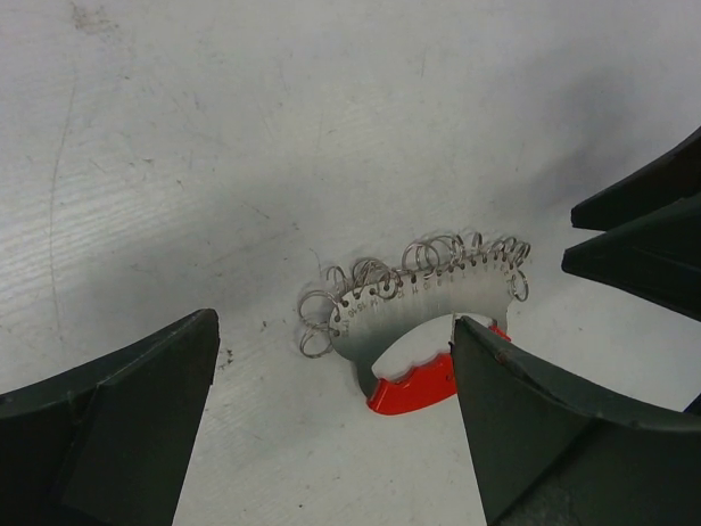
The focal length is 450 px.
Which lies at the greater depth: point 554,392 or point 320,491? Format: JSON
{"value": "point 320,491"}
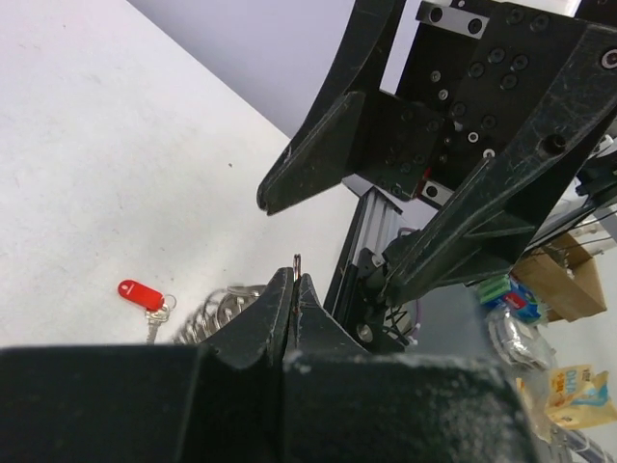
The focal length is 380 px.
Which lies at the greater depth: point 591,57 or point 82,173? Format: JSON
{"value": "point 82,173"}
